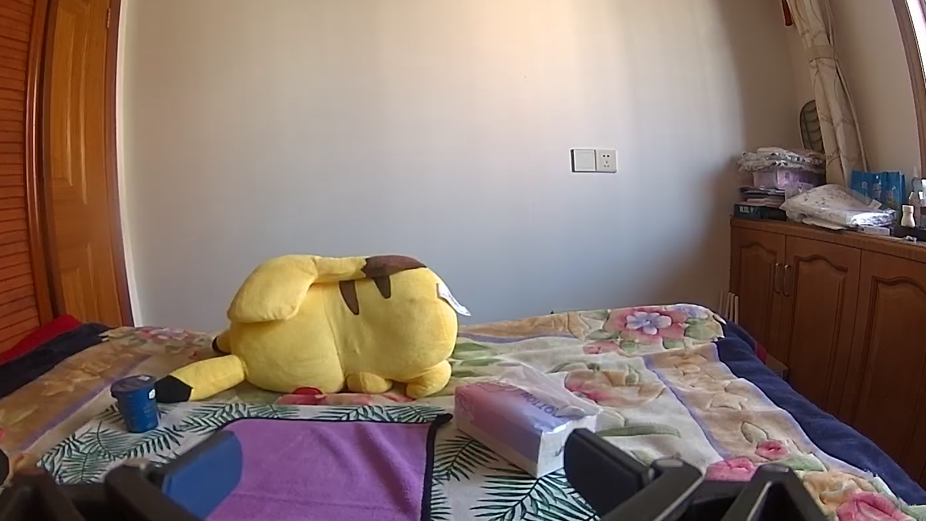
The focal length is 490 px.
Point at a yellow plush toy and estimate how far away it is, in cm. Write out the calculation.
Location: (328, 325)
Endpoints: (311, 256), (313, 387)
Size in the image = √((313 − 311)² + (387 − 256)²) = 131 px
Actual size ≈ 21.5 cm
Depth = focal length × actual size ÷ size in the image = 490 × 21.5 ÷ 131 = 80.4 cm
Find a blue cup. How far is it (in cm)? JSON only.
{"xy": [133, 394], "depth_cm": 57.8}
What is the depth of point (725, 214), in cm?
157.4
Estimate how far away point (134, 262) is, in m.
1.921
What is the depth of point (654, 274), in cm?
167.6
